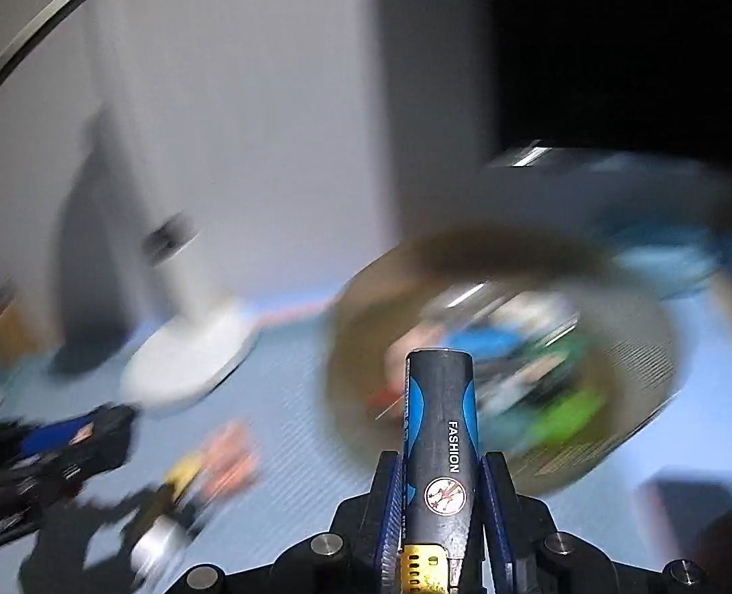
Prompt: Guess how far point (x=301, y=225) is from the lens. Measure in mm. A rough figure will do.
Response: Approximately 469 mm.

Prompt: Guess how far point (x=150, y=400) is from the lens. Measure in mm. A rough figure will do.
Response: Approximately 390 mm.

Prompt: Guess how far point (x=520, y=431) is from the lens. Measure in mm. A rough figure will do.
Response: Approximately 265 mm.

